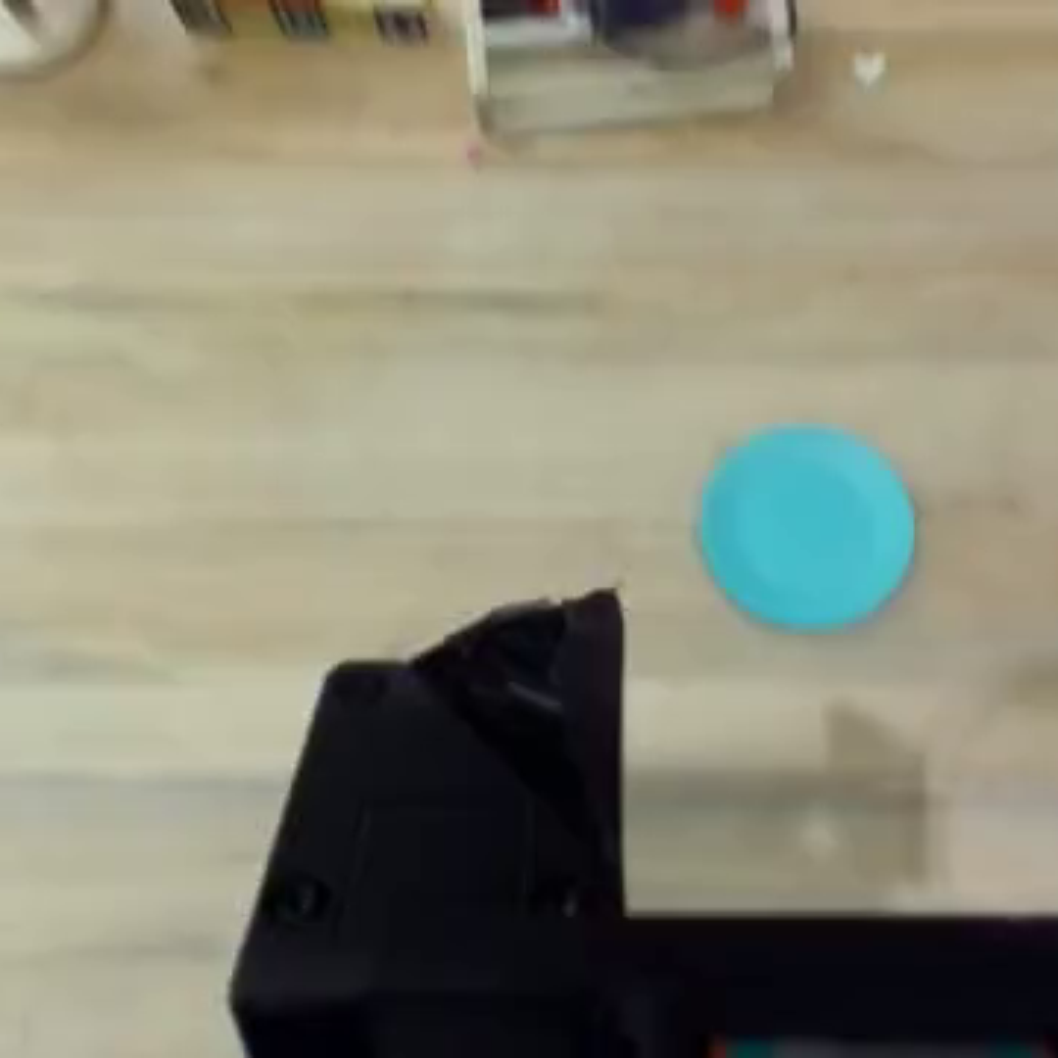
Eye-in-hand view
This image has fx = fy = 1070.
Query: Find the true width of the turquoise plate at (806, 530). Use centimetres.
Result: 12 cm
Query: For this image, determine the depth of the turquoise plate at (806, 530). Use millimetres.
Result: 577 mm
